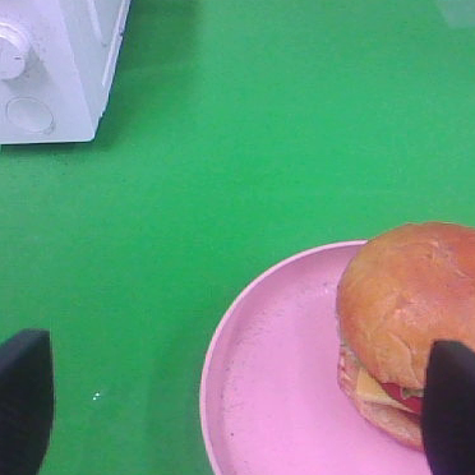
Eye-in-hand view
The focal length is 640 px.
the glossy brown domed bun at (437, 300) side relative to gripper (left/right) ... right
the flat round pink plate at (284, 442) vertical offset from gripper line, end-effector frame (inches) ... down by 6.9
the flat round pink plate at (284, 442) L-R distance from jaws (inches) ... right by 1.0
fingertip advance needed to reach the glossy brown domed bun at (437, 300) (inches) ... 6.5
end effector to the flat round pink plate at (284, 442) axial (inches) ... 7.3
